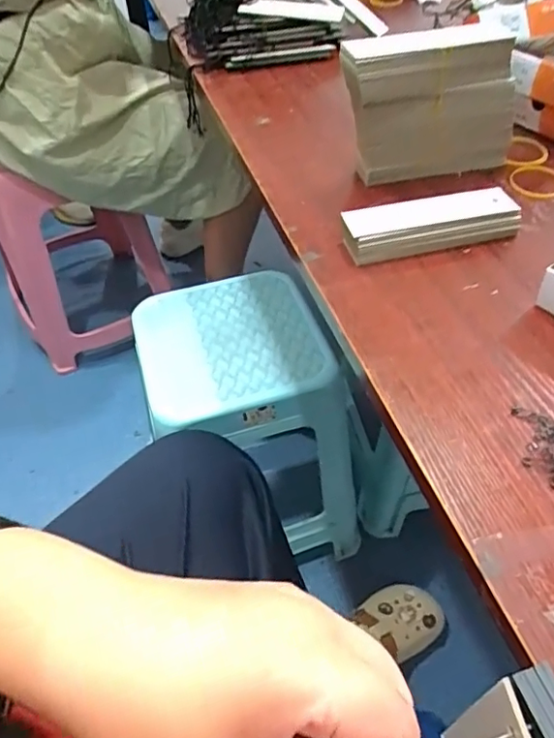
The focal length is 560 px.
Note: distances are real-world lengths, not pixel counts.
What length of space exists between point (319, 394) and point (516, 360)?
1.216ft

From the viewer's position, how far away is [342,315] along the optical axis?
37.1 centimetres

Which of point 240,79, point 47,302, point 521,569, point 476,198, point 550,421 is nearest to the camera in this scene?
point 521,569

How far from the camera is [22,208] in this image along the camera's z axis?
1.106 meters

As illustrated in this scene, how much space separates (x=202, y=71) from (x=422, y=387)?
52.5 centimetres

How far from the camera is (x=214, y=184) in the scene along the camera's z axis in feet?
3.531

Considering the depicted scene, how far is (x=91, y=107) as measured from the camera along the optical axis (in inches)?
36.74

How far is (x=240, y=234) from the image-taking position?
1.590m

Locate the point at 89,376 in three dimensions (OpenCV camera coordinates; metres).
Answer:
(-0.468, 0.018, 1.392)

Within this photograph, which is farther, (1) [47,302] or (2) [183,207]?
(1) [47,302]

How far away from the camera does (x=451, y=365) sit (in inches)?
13.09

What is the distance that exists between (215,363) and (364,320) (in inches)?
14.93

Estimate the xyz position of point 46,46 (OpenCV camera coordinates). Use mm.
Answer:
(-364, -507, 878)

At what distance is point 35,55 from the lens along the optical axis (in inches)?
33.54

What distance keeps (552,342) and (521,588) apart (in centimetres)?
16.7

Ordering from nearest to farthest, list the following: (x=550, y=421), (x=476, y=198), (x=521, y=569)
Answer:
(x=521, y=569) → (x=550, y=421) → (x=476, y=198)

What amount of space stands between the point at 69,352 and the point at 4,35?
65.6cm

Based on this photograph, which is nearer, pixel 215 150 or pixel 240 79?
pixel 240 79

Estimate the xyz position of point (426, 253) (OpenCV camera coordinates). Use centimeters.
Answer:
(10.8, -8.4, 40.4)

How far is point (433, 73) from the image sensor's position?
0.406 metres

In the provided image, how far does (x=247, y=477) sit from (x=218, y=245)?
4.166ft

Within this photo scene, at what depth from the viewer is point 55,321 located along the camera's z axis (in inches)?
50.42

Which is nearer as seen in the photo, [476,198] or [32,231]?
[476,198]
